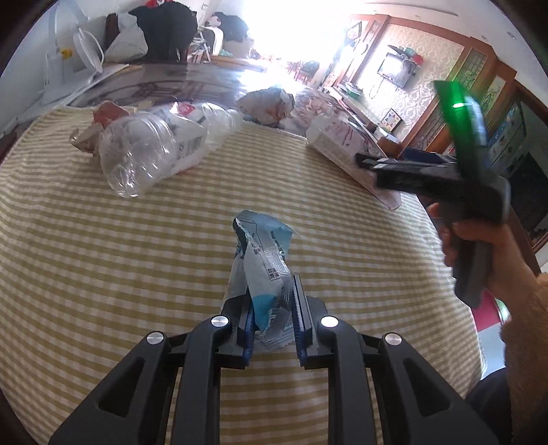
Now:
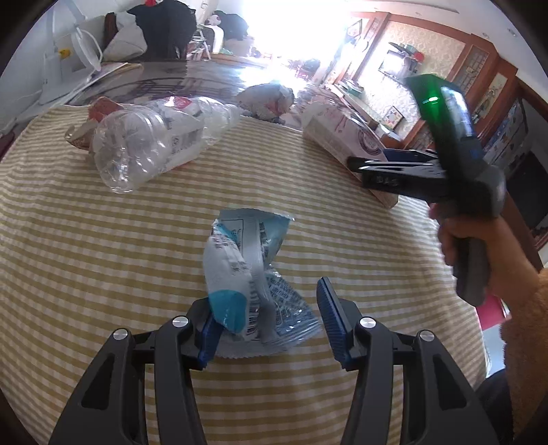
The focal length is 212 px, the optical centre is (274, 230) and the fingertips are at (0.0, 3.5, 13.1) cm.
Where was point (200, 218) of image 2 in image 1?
[204, 222]
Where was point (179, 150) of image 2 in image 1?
[184, 156]
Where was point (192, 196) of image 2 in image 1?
[196, 200]
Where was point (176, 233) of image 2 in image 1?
[182, 237]
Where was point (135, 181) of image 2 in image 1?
[141, 186]
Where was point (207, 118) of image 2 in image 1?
[210, 124]
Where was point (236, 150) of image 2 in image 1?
[238, 155]
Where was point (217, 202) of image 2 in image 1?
[221, 207]
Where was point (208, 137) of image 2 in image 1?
[211, 142]
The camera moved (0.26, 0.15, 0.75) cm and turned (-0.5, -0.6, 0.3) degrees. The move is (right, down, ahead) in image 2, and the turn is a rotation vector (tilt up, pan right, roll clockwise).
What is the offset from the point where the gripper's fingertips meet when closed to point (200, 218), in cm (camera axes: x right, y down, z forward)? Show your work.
Match in image 1: (204, 222)
Lens distortion: small
With the camera's turn undone = (204, 222) rotated by (0.5, 0.6, -0.3) degrees = (206, 221)
Shift in x = 206 - 200 = 6 px, too small to triangulate
Depth: about 15.0 cm
Right of the camera: about -5.5 cm
Down from the camera: about -0.9 cm
Offset = (right, down, depth) - fingertips = (-5.5, -0.9, 15.0) - (0.0, 3.5, 13.1) = (-5.5, -4.4, 1.9) cm
Would the fingertips close on that exact spot? no
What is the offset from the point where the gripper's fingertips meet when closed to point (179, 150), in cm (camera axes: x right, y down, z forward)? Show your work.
Match in image 1: (184, 156)
Lens distortion: too large to triangulate
Depth: about 14.3 cm
Right of the camera: about -7.3 cm
Down from the camera: about -6.2 cm
Offset = (right, down, depth) - fingertips = (-7.3, -6.2, 14.3) - (0.0, 3.5, 13.1) = (-7.3, -9.7, 1.2) cm
Would the fingertips close on that exact spot? no
